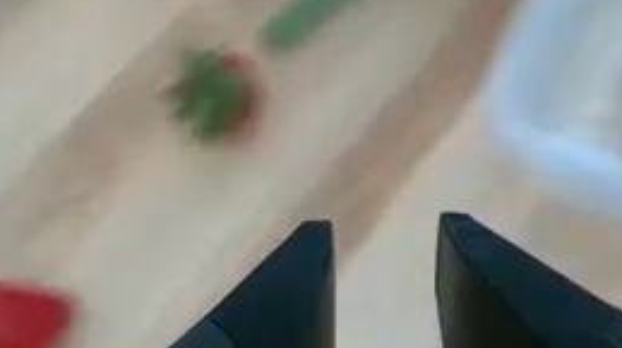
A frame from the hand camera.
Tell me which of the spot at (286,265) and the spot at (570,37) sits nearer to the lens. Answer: the spot at (286,265)
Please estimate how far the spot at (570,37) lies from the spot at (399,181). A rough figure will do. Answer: 4 in
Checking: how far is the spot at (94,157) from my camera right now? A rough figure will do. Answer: 12 in
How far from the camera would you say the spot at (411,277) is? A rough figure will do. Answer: 11 in
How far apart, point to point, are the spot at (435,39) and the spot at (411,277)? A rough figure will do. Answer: 4 in
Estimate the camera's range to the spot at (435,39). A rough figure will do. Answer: 13 in
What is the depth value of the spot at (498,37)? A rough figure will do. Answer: 13 in
